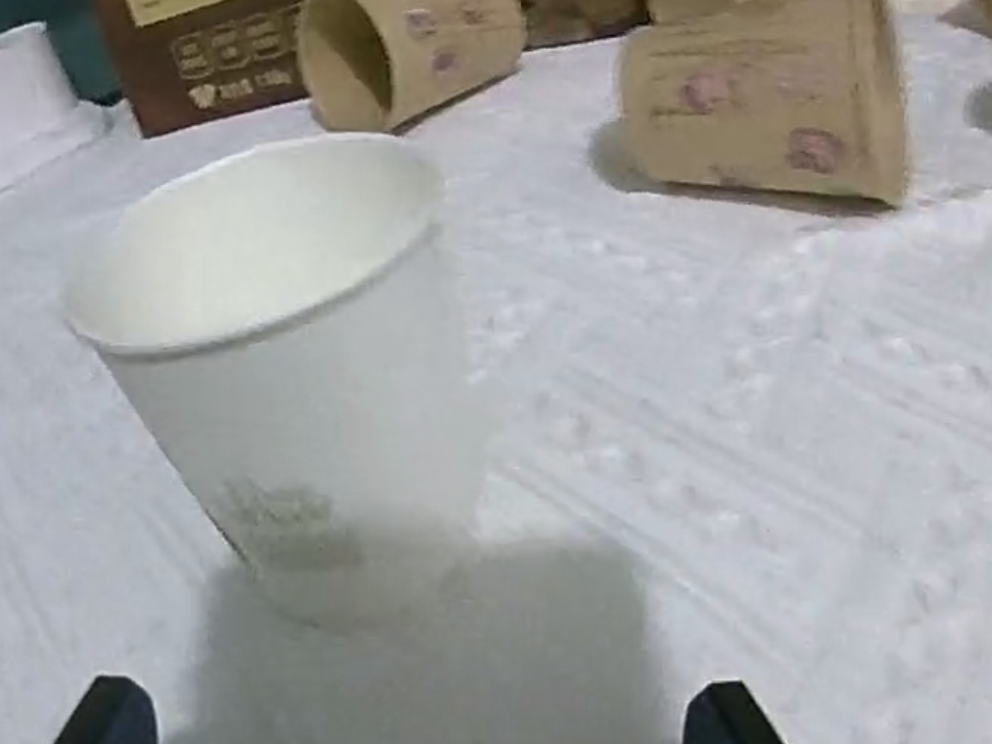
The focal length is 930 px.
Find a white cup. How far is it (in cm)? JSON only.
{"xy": [303, 450], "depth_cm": 15.6}
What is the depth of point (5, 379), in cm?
31.6
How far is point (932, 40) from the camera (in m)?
0.351
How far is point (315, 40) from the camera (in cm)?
39.8
